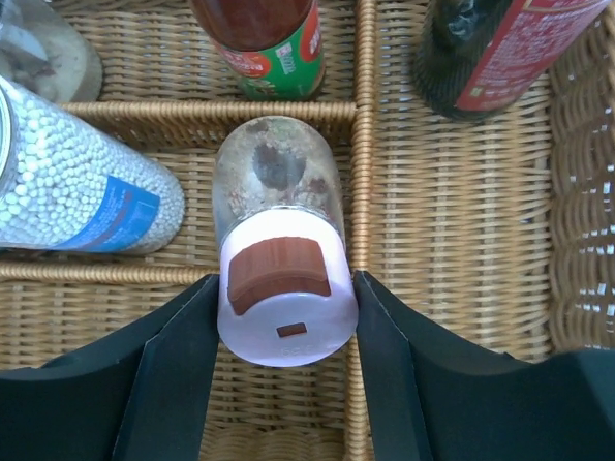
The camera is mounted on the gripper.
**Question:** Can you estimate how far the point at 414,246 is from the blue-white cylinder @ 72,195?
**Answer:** The blue-white cylinder @ 72,195 and the point at 414,246 sit about 177 mm from each other.

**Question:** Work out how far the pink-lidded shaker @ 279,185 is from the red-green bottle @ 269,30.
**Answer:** The direct distance between the pink-lidded shaker @ 279,185 and the red-green bottle @ 269,30 works out to 64 mm.

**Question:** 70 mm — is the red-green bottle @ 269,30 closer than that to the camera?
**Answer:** No.

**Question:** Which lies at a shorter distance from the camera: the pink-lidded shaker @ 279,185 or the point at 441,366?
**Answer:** In the comparison between the pink-lidded shaker @ 279,185 and the point at 441,366, the closer to the camera is the point at 441,366.

